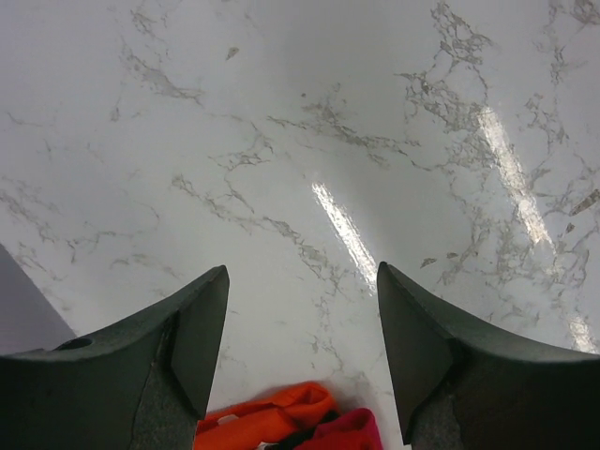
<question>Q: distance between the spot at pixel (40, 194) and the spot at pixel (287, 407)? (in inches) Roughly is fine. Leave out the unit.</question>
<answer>12</answer>
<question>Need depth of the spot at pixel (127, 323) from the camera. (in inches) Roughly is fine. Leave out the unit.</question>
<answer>3</answer>
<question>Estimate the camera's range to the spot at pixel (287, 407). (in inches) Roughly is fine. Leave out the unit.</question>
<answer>14</answer>
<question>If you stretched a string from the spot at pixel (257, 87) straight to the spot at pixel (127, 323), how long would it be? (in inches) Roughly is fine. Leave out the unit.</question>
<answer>9</answer>
